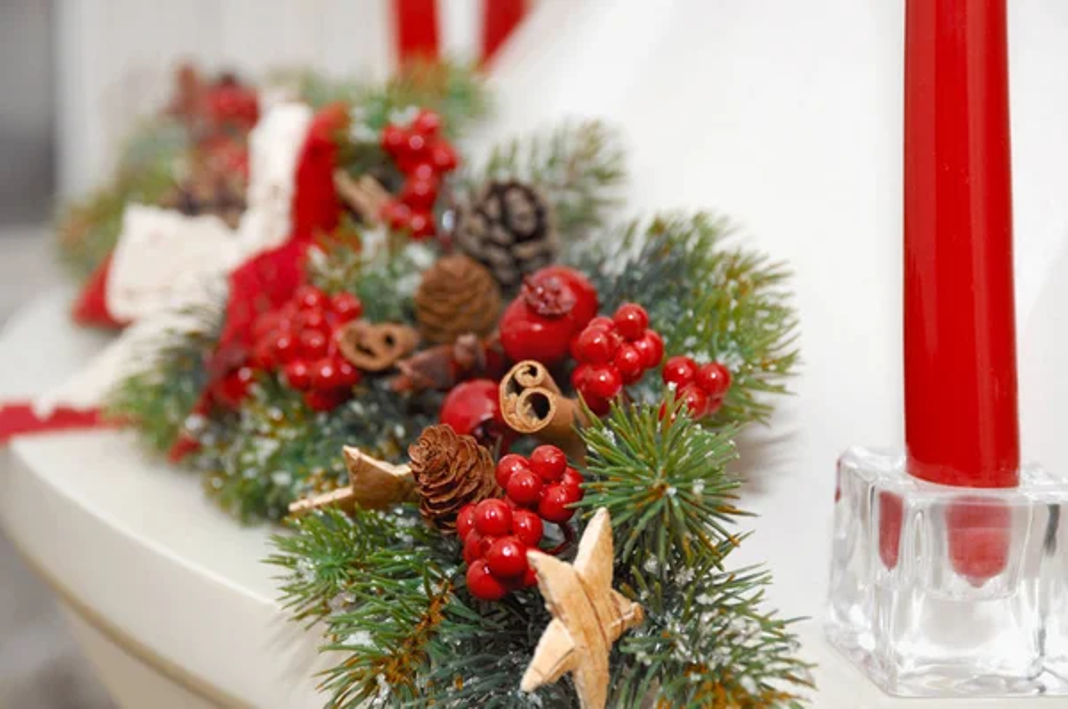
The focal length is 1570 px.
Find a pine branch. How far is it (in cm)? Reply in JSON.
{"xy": [703, 303], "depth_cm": 55.2}
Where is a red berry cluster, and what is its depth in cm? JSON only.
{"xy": [517, 521], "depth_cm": 45.0}
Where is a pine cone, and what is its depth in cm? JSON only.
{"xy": [508, 230], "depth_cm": 62.2}
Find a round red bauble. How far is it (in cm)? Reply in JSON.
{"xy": [474, 410], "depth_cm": 52.1}
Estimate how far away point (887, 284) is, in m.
0.561
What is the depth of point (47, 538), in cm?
65.3
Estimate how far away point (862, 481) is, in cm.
48.7
